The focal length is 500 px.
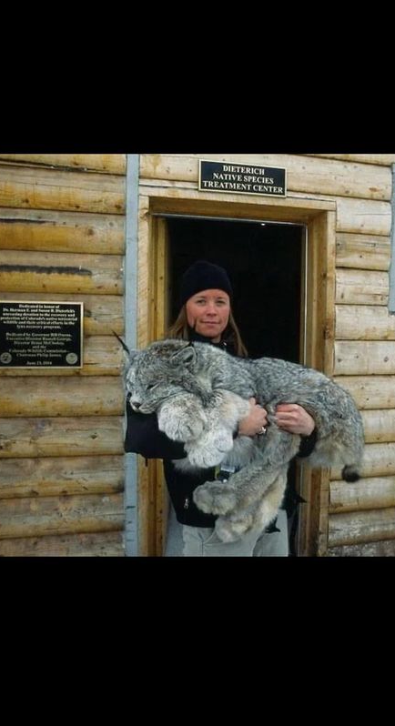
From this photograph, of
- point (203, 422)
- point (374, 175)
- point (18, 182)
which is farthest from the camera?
point (374, 175)

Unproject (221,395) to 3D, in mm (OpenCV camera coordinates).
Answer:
(122, 164, 2526)

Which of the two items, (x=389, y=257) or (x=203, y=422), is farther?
(x=389, y=257)

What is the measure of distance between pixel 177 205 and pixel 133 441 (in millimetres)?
1825

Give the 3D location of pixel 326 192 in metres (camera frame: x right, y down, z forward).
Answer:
(0.95, -1.26, 3.69)

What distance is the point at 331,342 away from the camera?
3.74m

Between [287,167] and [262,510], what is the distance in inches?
93.8

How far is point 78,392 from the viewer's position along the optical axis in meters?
3.36

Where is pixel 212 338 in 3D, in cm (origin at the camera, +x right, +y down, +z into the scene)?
(9, -14, 295)

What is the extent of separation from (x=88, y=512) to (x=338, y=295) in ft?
7.84

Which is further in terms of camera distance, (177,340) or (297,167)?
(297,167)

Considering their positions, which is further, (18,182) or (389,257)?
(389,257)

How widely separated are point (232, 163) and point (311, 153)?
0.59 metres

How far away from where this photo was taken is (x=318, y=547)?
12.5ft

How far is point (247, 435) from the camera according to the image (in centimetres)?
263

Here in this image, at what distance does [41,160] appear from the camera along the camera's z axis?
3234 mm

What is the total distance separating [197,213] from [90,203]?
75cm

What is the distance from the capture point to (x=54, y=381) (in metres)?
3.34

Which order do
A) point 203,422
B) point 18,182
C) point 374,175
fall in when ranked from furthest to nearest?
point 374,175, point 18,182, point 203,422

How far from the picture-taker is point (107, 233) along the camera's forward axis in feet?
11.0

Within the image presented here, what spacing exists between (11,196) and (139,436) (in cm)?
186

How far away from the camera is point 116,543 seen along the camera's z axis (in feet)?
11.4

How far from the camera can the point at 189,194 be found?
11.3ft
